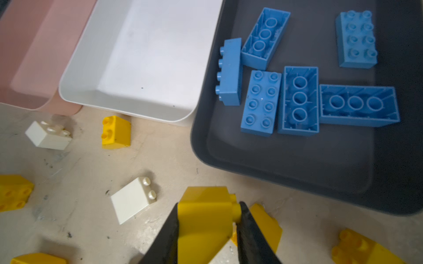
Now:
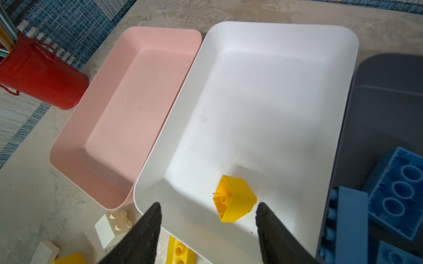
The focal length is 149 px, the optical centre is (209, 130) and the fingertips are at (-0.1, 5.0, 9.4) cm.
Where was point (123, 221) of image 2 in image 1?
[59, 129]
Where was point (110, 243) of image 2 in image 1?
[43, 140]
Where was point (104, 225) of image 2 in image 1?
[36, 130]
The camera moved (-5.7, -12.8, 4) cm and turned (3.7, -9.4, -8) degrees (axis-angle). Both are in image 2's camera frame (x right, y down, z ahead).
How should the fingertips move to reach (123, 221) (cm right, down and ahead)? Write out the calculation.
In image 1: (59, 129)
Lens distortion: small
With the camera's turn undone = (59, 129) rotated by (-3.7, 9.4, 8) degrees = (102, 122)
Disparity in y = 122 - 221 = -99 px
Pixels from centre = 122 - 130 = -8 px
Depth = (focal length * move down - pixels from centre * move ahead) / disparity = (149 * (-12.8) - (-8) * 4) / (-99) = (-1907.2 - (-32)) / (-99) = -1875.2 / (-99) = 18.9 cm
Right of the camera ≈ -10.8 cm
Down from the camera ≈ 10.9 cm
From the fingertips = (right, down, depth) - fingertips = (-10.8, 10.9, 18.9) - (-0.1, 5.0, 9.4) = (-10.7, 5.9, 9.5) cm
Between the fingers? no
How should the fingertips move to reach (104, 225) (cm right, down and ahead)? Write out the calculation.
In image 1: (36, 130)
Lens distortion: small
With the camera's turn undone = (36, 130) rotated by (-3.7, 9.4, 8) degrees = (86, 120)
Disparity in y = 120 - 225 = -105 px
Pixels from centre = 120 - 130 = -10 px
Depth = (focal length * move down - pixels from centre * move ahead) / disparity = (149 * (-12.8) - (-10) * 4) / (-105) = (-1907.2 - (-40)) / (-105) = -1867.2 / (-105) = 17.8 cm
Right of the camera ≈ -12.5 cm
Down from the camera ≈ 10.7 cm
From the fingertips = (right, down, depth) - fingertips = (-12.5, 10.7, 17.8) - (-0.1, 5.0, 9.4) = (-12.4, 5.7, 8.4) cm
Between the fingers? no
